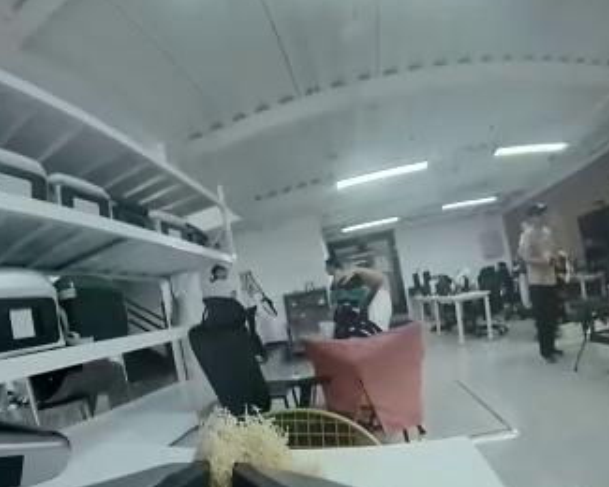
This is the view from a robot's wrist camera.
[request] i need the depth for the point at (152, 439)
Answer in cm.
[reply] Roughly 76.9 cm from the viewpoint.
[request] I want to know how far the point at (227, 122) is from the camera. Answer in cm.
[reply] About 270.5 cm from the camera.
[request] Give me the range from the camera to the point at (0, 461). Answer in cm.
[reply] Roughly 5.8 cm from the viewpoint.
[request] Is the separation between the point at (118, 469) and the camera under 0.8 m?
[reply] Yes.
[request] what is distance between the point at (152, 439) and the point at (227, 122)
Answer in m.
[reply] Around 2.713 m, point to point.
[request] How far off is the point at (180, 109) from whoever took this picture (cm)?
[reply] 231.7 cm, roughly.
